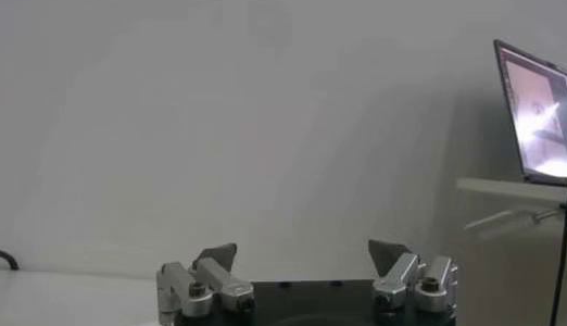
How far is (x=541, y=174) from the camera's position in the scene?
53.1 cm

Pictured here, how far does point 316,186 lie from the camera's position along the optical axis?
58.4 cm

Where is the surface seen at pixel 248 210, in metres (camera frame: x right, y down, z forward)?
(-0.054, 0.073, 0.551)

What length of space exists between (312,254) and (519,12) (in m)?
0.653

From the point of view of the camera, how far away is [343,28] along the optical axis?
0.593 metres

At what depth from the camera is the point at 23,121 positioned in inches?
18.40

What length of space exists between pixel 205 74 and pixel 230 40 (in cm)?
6.4

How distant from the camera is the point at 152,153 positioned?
0.512 metres

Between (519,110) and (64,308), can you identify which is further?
(519,110)

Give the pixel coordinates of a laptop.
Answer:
(563, 118)

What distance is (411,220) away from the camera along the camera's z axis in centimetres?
63.7

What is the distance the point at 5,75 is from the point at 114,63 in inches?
5.04

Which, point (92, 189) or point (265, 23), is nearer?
point (92, 189)

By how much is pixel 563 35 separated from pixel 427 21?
0.378m

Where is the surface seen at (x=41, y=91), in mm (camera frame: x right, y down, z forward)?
(-314, -92, 474)

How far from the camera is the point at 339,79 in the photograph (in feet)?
1.954

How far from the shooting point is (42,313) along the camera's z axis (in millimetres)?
357

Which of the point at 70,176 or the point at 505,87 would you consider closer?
the point at 70,176
